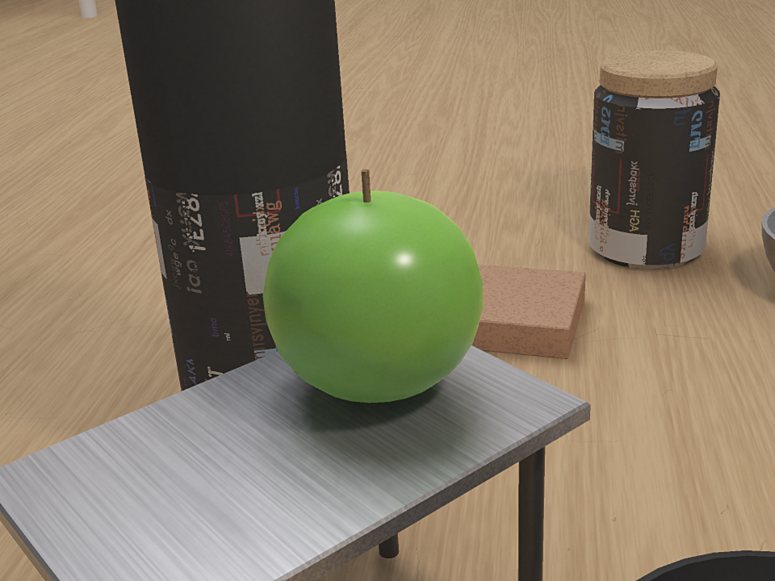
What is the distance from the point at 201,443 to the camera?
30.9 cm

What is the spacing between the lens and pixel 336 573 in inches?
16.24

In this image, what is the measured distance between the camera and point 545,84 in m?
1.137

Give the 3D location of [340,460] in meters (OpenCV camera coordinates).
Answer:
(-0.014, 0.052, 0.296)

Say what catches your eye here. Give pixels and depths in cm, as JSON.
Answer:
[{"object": "jar", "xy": [652, 157], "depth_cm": 62.6}]

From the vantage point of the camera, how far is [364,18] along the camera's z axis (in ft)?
5.192

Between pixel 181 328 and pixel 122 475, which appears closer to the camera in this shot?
pixel 122 475

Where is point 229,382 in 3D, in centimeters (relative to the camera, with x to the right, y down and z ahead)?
(-5.5, 3.2, 34.2)

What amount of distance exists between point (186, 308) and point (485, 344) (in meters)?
0.213

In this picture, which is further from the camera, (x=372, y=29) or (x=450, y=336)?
(x=372, y=29)

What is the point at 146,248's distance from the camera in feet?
2.457

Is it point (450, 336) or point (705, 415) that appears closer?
point (450, 336)

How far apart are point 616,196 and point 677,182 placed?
0.040 m

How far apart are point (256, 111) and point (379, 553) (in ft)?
0.638

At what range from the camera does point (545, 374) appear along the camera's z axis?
549mm

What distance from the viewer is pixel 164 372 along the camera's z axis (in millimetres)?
575

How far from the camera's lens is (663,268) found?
0.665 metres

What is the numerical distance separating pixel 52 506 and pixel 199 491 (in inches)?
1.67
